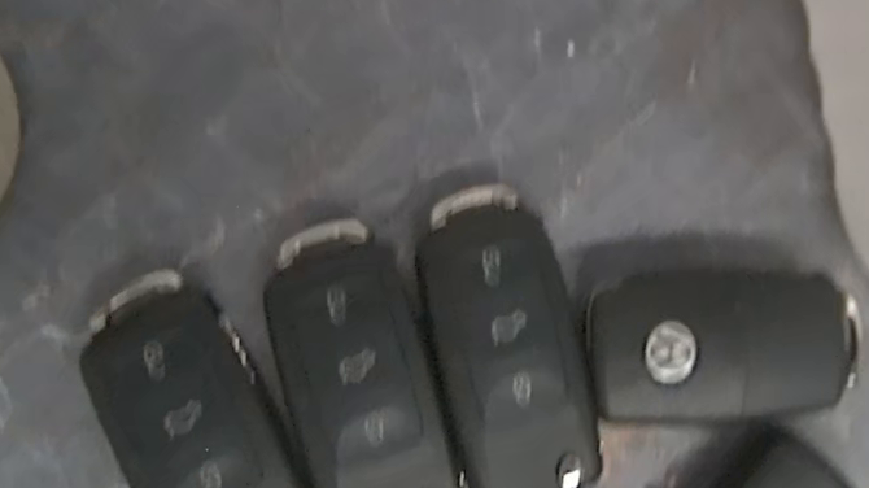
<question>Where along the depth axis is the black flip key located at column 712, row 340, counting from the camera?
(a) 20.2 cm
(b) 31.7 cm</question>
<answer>a</answer>
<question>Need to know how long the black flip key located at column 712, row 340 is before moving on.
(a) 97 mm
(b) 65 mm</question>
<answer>b</answer>
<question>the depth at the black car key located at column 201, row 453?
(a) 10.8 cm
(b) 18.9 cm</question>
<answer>b</answer>
